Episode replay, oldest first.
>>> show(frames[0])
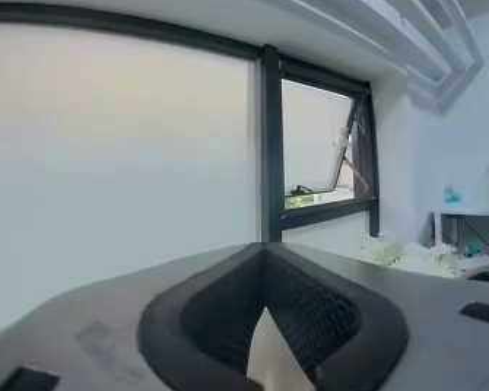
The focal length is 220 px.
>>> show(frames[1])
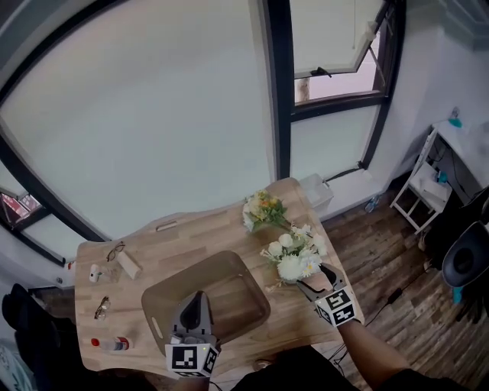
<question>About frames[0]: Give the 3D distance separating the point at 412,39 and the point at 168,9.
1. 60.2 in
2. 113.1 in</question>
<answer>1</answer>
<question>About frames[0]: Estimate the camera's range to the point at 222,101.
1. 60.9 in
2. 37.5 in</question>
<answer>2</answer>
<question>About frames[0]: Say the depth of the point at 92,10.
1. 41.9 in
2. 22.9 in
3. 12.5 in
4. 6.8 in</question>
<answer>2</answer>
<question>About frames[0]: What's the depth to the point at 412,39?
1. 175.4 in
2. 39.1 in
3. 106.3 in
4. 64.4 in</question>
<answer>2</answer>
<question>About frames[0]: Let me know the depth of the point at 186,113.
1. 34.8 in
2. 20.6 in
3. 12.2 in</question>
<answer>1</answer>
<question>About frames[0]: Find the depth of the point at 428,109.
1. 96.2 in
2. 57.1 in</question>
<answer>2</answer>
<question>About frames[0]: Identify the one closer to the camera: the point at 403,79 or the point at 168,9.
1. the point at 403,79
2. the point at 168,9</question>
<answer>2</answer>
